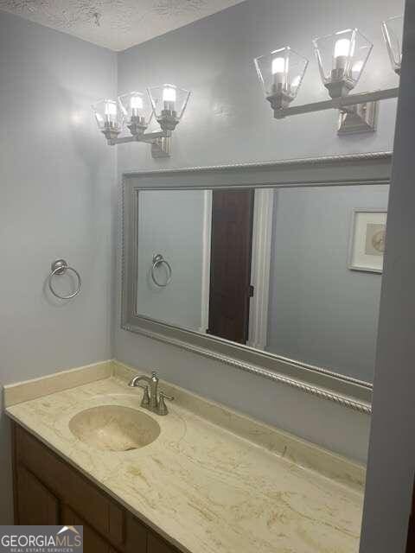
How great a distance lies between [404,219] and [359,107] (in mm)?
800

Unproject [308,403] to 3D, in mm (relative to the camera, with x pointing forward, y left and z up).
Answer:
(1394, -338, -428)

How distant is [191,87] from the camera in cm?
165

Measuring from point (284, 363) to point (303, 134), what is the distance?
76 cm

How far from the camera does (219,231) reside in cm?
162

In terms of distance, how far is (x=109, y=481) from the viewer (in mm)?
1285

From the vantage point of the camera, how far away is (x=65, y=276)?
1.88m

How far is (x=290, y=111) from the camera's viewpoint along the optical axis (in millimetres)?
1211

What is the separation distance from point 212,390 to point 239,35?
1337mm

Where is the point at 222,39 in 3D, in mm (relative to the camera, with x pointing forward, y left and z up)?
(1533, -56, 877)

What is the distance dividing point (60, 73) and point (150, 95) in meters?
0.45

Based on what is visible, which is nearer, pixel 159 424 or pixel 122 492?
pixel 122 492

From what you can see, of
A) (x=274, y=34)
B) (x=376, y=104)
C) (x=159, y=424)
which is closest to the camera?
(x=376, y=104)

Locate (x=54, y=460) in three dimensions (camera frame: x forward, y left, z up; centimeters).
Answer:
(153, 57, -68)

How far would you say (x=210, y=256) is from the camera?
1.66m

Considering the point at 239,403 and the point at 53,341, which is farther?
the point at 53,341

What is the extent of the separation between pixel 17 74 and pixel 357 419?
5.78ft

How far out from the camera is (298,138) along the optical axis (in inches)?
53.0

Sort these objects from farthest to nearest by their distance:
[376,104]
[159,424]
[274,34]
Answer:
[159,424]
[274,34]
[376,104]

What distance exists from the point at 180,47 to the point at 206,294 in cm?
100

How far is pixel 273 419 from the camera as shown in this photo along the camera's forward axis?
1.49 meters

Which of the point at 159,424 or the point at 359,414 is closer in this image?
the point at 359,414

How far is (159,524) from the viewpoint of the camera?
1124 millimetres
